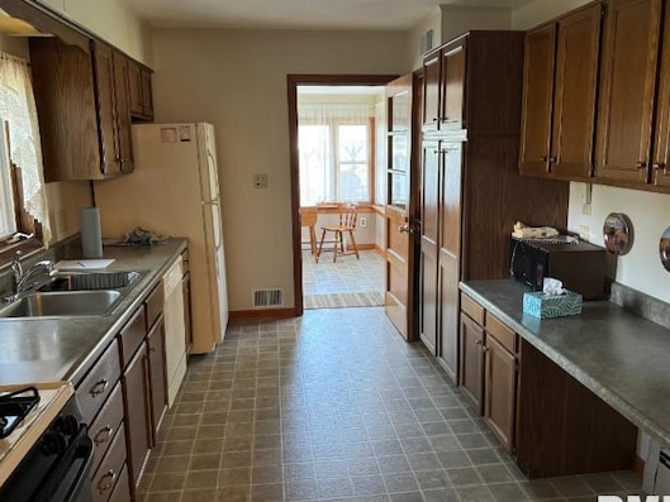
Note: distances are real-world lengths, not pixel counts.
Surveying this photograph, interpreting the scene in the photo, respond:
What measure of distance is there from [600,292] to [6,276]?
2.90m

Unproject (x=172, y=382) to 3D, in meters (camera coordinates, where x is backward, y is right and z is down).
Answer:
(-3.37, -0.98, 0.80)

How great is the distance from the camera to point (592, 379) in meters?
1.89

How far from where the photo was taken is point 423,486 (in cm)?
261

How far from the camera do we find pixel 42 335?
80.3 inches

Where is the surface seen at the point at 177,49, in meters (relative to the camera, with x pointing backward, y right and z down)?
(-4.61, -1.31, -1.69)

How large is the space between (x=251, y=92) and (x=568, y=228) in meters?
2.89

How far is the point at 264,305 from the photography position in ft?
16.8

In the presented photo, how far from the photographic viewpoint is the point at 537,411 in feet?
8.46

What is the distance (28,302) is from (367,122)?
6346 mm

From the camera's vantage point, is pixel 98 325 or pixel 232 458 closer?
pixel 98 325

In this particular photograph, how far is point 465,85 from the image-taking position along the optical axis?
3.06 metres

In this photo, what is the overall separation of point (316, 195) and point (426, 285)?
4.46 m

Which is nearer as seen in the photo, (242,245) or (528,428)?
(528,428)

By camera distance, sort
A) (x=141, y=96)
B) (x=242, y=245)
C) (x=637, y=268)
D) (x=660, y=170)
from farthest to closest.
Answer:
(x=242, y=245), (x=141, y=96), (x=637, y=268), (x=660, y=170)

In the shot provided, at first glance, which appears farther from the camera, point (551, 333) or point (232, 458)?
point (232, 458)

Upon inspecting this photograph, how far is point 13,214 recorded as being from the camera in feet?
9.86

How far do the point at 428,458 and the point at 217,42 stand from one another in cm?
367

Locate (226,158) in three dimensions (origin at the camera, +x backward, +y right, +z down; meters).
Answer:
(-4.84, -0.96, -0.81)

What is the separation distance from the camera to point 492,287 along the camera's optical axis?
301cm

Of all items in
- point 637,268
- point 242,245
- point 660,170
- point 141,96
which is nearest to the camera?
point 660,170

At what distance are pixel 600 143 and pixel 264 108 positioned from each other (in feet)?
10.3

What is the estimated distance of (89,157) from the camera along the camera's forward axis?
3.21 m
